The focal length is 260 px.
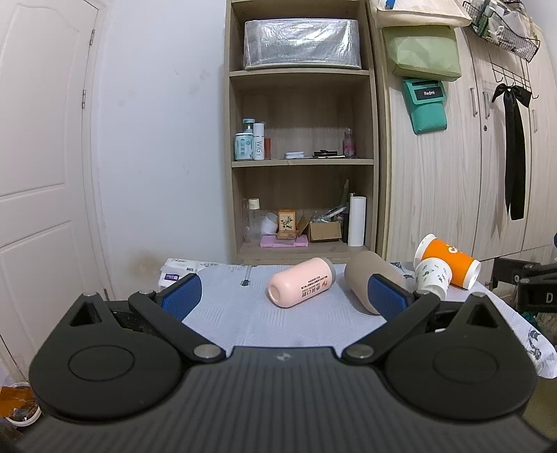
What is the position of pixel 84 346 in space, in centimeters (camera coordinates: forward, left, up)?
(4.9, 5.4, -3.6)

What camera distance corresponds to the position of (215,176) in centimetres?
116.2

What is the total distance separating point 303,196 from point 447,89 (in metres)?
0.723

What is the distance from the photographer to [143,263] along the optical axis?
127.1 cm

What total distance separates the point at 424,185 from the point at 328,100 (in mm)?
542

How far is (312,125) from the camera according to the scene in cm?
103.9

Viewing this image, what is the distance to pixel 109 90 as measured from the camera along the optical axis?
1051 millimetres

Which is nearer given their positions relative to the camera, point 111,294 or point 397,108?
point 397,108

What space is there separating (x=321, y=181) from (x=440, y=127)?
0.544 m

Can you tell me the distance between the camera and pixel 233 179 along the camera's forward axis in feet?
2.758

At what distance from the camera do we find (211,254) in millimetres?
1244

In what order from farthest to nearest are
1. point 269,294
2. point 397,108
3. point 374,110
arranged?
point 374,110 → point 397,108 → point 269,294

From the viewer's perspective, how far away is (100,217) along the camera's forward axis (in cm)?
119.4

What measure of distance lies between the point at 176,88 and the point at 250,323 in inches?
44.93

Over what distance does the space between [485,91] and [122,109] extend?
1.640 m

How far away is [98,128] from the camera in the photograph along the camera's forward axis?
1.094 m

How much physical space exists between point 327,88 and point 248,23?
416mm

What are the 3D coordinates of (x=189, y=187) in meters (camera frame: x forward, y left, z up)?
(1.176, 0.438, 0.131)

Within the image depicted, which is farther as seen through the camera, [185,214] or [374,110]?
[185,214]

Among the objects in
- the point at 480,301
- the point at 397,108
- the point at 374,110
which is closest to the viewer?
the point at 480,301

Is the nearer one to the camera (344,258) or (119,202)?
(344,258)

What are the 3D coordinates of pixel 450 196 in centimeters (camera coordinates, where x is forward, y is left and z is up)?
(74.4, -57.1, 6.2)

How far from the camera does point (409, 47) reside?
0.570 m
